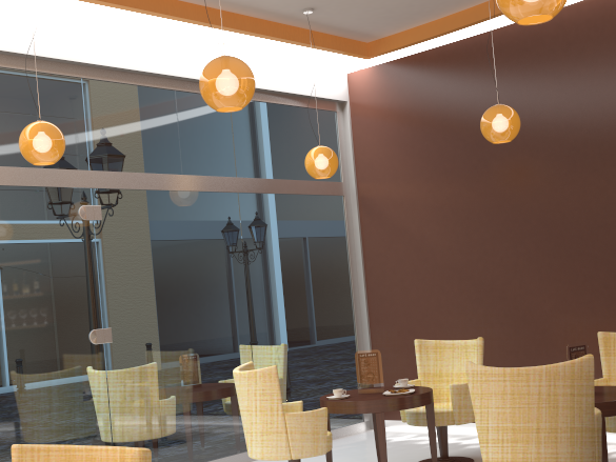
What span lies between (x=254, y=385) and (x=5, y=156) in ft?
8.41

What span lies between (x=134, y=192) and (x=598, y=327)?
4150 mm

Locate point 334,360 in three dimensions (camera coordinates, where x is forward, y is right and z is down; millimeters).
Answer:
(9529, 269, 1330)

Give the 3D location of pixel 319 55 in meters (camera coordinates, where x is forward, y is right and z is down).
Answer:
(9.49, 0.12, -1.77)

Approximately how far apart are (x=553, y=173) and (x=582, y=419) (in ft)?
12.1

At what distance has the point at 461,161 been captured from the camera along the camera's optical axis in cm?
909

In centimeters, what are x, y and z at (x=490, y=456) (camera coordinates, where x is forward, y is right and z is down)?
(529, 104, 129)

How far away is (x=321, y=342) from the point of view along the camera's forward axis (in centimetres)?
942

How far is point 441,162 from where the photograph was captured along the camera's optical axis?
364 inches

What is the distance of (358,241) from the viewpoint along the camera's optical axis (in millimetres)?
9930

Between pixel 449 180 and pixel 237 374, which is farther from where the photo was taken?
pixel 449 180

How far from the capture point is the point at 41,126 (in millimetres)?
6091

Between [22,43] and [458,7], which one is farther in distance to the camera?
[458,7]

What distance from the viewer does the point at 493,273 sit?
8842mm

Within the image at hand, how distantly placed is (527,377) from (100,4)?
4378 millimetres

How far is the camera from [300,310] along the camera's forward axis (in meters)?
9.24

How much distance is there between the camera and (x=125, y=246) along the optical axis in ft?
25.4

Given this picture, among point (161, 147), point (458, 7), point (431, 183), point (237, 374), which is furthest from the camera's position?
point (431, 183)

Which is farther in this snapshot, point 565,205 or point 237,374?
point 565,205

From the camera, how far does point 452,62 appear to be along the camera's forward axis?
9157 millimetres

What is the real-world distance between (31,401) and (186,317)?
1666 millimetres

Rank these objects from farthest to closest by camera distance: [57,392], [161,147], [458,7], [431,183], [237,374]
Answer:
[431,183] > [458,7] > [161,147] > [57,392] > [237,374]

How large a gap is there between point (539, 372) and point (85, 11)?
4606 mm
